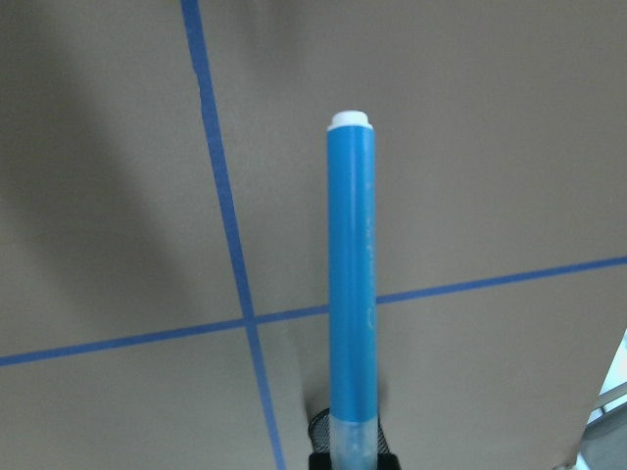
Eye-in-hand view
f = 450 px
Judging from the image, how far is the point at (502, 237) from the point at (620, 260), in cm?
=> Approx. 14.7 centimeters
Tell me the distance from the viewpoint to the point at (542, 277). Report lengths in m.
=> Approx. 0.454 meters
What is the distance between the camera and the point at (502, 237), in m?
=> Approx. 0.414 meters
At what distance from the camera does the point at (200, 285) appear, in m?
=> Approx. 0.393 meters
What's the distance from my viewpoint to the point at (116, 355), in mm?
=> Approx. 426 millimeters
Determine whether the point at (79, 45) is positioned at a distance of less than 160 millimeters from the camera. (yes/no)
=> No
